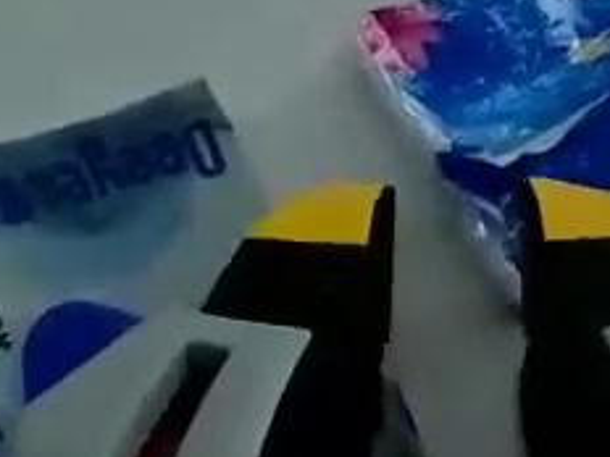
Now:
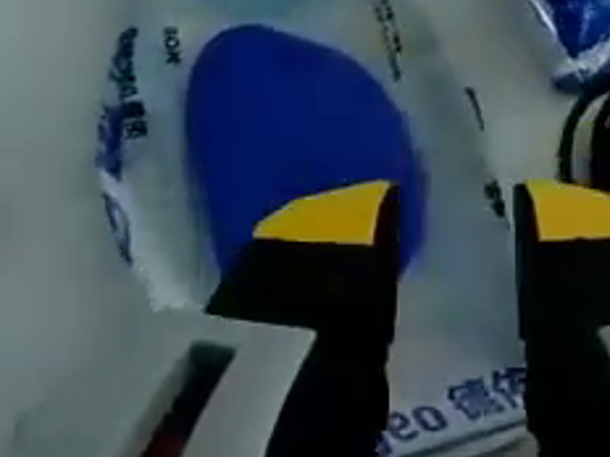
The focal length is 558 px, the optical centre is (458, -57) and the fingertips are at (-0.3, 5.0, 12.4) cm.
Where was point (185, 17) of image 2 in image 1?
[1, 282]
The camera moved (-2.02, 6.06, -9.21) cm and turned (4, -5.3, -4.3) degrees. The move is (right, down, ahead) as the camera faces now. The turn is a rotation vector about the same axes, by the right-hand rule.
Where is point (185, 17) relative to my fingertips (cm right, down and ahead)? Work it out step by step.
Match in image 1: (1, 282)
Lens distortion: too large to triangulate
Depth by eye ≈ 18.5 cm
Right of the camera ≈ -10.0 cm
Down from the camera ≈ 2.7 cm
Offset = (right, down, depth) - fingertips = (-10.0, 2.7, 18.5) - (-0.3, 5.0, 12.4) = (-9.7, -2.3, 6.1) cm
Between the fingers? no
